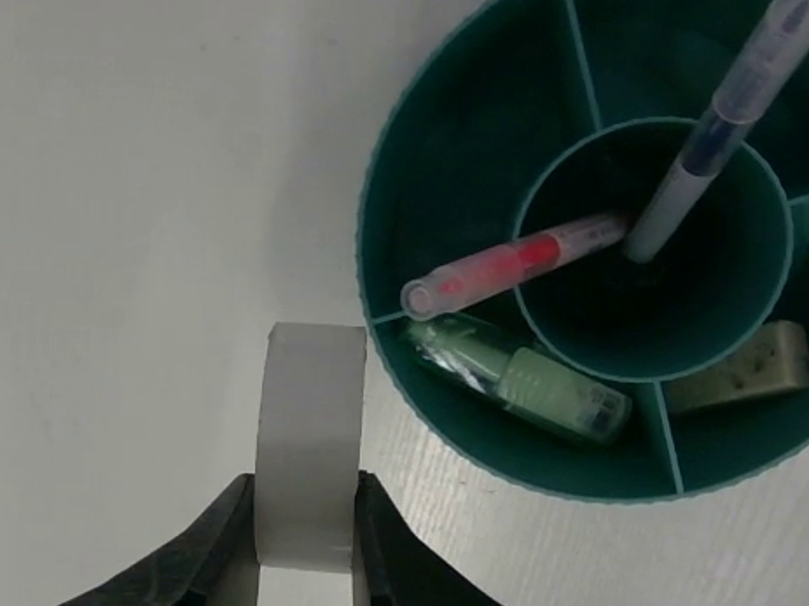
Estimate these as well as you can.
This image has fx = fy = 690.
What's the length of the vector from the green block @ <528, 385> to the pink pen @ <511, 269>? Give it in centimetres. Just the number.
8.6
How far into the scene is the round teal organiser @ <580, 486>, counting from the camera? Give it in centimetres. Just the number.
20.9
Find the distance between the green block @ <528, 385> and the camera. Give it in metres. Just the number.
0.229
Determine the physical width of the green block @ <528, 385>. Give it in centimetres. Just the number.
2.1
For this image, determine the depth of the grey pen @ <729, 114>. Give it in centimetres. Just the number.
13.3
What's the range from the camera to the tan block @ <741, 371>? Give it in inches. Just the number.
8.3
